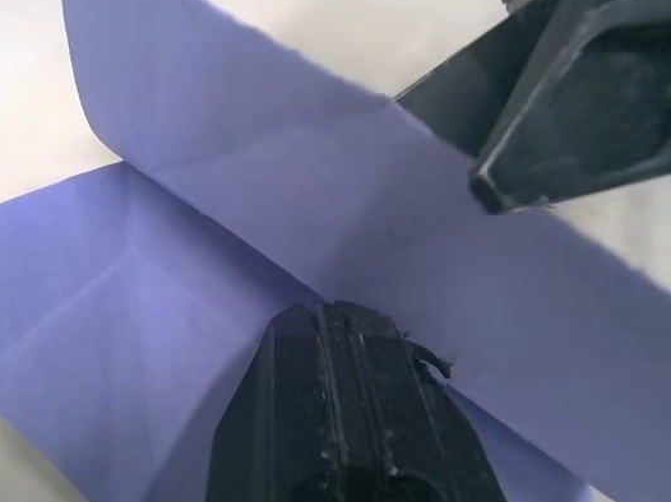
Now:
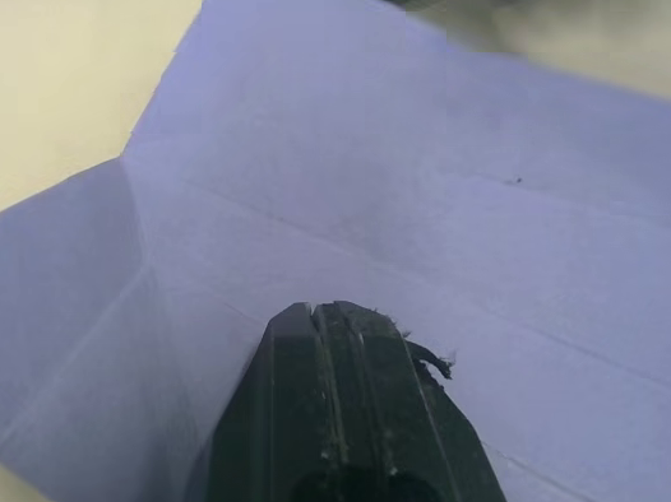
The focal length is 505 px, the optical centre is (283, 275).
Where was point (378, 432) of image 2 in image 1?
on the gripper
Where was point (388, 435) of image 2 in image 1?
on the gripper
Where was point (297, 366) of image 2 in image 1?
on the gripper
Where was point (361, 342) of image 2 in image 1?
on the gripper
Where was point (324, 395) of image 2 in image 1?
on the gripper
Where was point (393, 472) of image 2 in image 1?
on the gripper
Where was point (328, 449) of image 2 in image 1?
on the gripper
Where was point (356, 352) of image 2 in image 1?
on the gripper
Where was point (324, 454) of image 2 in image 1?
on the gripper
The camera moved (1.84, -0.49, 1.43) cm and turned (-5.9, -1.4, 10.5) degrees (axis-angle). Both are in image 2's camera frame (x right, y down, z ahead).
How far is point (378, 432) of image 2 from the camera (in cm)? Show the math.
In image 1: it moves with the camera, so can't triangulate
Depth ≈ 6.0 cm
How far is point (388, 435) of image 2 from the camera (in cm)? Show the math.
In image 1: it moves with the camera, so can't triangulate
Depth ≈ 6.0 cm
